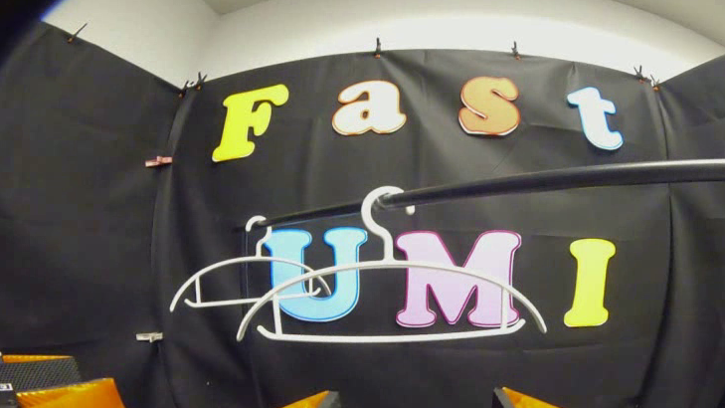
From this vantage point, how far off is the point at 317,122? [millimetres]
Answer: 1062
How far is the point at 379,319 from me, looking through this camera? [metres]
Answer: 0.866
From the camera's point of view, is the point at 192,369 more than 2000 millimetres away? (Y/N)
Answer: N
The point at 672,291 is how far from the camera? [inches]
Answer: 25.4
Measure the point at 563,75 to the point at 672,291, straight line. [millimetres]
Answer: 996
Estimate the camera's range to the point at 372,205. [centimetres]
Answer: 35.8
